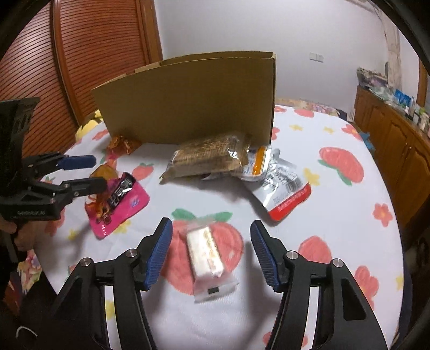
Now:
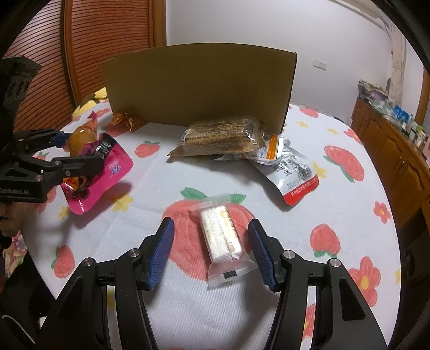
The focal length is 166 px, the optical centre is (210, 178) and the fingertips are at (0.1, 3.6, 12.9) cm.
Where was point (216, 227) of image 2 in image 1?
[199, 248]
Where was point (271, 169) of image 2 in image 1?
[257, 184]
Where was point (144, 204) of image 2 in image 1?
[140, 226]
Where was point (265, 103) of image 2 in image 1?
[249, 115]
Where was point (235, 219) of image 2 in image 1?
[221, 237]
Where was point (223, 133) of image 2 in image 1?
[207, 153]
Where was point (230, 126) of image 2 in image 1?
[213, 145]
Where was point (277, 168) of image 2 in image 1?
[263, 183]
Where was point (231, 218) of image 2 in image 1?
[215, 238]
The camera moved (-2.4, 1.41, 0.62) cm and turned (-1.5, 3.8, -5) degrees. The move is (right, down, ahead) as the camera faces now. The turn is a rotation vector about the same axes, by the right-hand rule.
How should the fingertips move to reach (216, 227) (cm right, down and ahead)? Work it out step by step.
In image 1: (199, 248)
Lens distortion: small
Without the rotation = (199, 248) rotated by (1.5, -3.8, 5) degrees = (182, 242)
Disparity in x = 182 − 216 = -34 px
Pixels from centre = 182 − 210 = -28 px
Depth = (focal length × move right − pixels from centre × move ahead) ÷ disparity = (166 × (-2.4) − (-28) × 0.62) ÷ (-34) = (-398.4 − (-17.36)) ÷ (-34) = -381.04 ÷ (-34) = 11.2 cm
Right of the camera ≈ 0.4 cm
Down from the camera ≈ 3.5 cm
From the fingertips = (right, down, depth) − fingertips = (0.4, 3.5, 11.2) − (0.1, 3.6, 12.9) = (0.3, -0.1, -1.7) cm
Between the fingers? yes
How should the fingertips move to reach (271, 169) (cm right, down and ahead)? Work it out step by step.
In image 1: (257, 184)
Lens distortion: too large to triangulate
Depth by eye ≈ 14.9 cm
Right of the camera ≈ 5.8 cm
Down from the camera ≈ -0.8 cm
From the fingertips = (right, down, depth) − fingertips = (5.8, -0.8, 14.9) − (0.1, 3.6, 12.9) = (5.7, -4.4, 2.0) cm
Between the fingers? no
